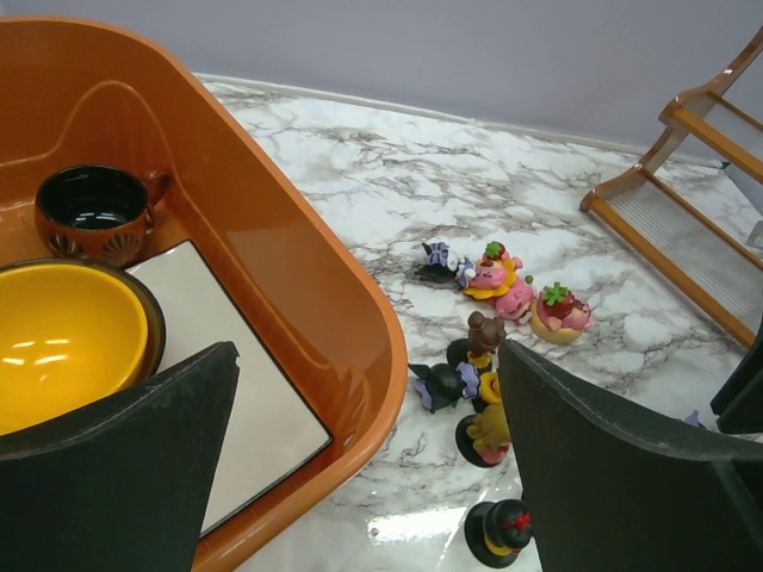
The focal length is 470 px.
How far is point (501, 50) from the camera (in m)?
0.67
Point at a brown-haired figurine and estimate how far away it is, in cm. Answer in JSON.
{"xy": [483, 437], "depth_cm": 37.0}
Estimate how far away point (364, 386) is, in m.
0.27
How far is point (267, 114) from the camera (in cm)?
60.8
